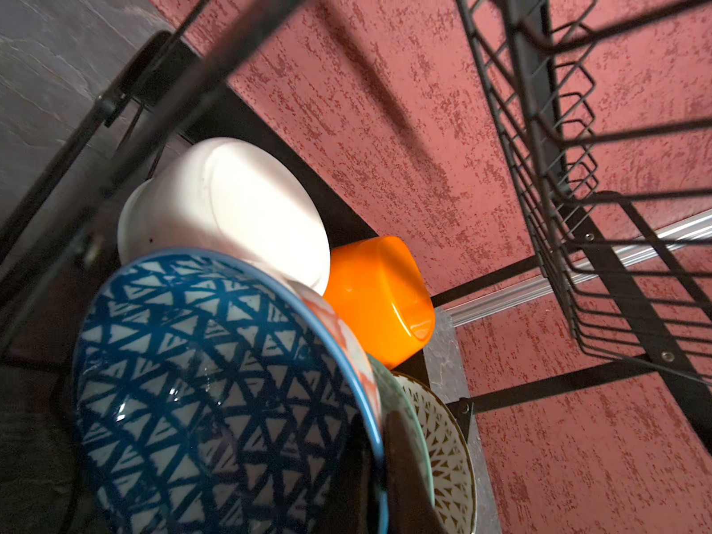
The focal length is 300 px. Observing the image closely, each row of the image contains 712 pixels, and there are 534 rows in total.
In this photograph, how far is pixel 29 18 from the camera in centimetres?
17.8

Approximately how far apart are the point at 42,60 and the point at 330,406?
9.38 inches

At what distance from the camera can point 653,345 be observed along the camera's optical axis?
19.3 centimetres

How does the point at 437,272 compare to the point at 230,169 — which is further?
the point at 437,272

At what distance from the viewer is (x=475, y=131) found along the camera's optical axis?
15.14 inches

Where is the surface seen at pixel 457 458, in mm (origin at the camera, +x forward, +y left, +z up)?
(170, -58, -101)

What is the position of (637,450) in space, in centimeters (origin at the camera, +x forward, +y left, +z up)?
(47.2, -45.8, -27.9)

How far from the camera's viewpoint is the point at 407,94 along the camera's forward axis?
0.35m

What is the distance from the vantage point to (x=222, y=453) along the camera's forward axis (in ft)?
0.44

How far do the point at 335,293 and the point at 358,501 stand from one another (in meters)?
0.15

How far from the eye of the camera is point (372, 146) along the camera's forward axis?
40.1 centimetres

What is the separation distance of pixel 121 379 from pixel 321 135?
33.8cm

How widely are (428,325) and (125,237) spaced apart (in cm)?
19.9

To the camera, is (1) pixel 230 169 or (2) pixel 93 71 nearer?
(1) pixel 230 169

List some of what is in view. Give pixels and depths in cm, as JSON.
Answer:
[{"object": "blue bowl", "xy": [207, 384], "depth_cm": 13.9}]

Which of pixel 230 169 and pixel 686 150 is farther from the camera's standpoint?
pixel 686 150

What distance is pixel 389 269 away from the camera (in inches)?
8.43

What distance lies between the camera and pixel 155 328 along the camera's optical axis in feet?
0.40
